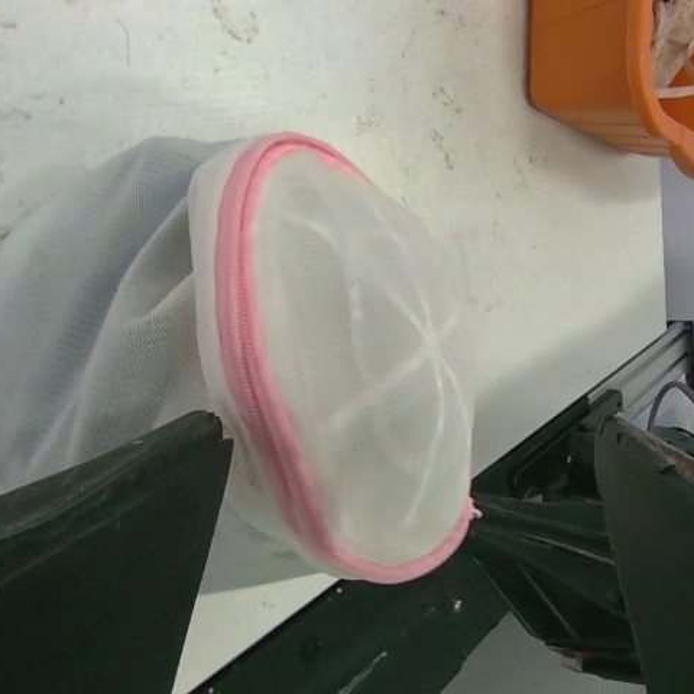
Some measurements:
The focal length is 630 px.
how far is the seemingly laundry bag seen at column 221, row 282 away from the gripper tips
Reply in plain English.
Close to 56 millimeters.
